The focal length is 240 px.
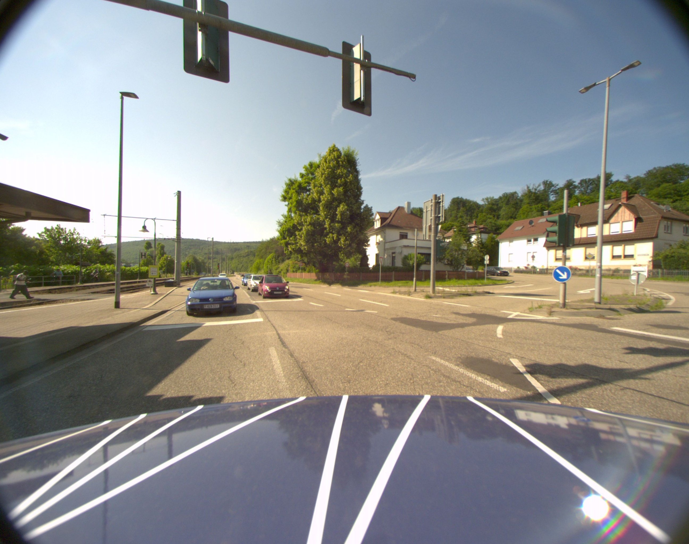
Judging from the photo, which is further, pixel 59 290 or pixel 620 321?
pixel 59 290

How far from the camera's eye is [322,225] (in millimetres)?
28171

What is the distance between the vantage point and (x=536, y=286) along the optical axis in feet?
77.1

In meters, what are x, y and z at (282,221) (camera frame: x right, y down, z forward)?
(-8.39, -7.09, 32.08)

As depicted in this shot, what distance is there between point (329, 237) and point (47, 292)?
24348mm

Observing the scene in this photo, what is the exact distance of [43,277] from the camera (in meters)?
25.2

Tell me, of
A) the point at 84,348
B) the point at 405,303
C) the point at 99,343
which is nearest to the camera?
the point at 84,348

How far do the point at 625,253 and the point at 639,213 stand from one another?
5.26 m

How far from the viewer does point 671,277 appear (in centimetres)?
2646

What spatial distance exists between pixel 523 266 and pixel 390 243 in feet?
91.0

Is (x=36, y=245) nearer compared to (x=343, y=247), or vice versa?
(x=343, y=247)

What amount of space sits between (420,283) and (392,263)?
8.84 meters

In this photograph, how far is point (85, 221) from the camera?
7.65 meters

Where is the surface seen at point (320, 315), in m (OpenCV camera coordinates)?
(-0.98, 1.62, 9.53)

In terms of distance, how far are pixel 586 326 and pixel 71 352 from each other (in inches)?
513

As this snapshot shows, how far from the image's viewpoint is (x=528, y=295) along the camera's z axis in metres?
16.4

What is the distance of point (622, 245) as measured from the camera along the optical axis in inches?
1244

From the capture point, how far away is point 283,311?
10.7 metres

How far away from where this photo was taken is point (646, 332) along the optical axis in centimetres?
653

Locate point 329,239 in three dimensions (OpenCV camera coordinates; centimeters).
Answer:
(-177, -378, 2628)

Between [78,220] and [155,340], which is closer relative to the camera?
[155,340]

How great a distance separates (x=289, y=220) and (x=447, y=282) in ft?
65.9

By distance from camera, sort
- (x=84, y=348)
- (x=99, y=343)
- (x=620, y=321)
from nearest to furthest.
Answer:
(x=84, y=348) → (x=99, y=343) → (x=620, y=321)
